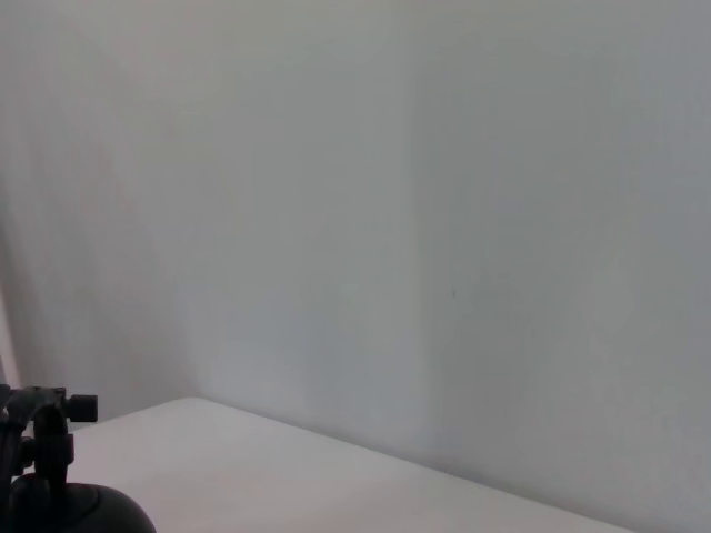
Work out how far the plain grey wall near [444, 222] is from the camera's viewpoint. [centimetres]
The plain grey wall near [444, 222] is at a depth of 52.0 cm.
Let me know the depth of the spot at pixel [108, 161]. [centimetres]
In camera coordinates, the spot at pixel [108, 161] has a depth of 86.4 cm.
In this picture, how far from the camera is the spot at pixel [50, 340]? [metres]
From the viewpoint of this photo, the spot at pixel [50, 340] is 1.120 m away.
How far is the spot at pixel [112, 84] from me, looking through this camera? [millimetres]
The distance from the camera to the spot at pixel [112, 84] is 816 mm.
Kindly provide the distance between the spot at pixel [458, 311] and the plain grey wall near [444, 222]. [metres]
The direct distance between the spot at pixel [458, 311] and the plain grey wall near [444, 222] works out to 0.071 m.
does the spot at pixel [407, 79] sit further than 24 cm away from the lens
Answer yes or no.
Yes.
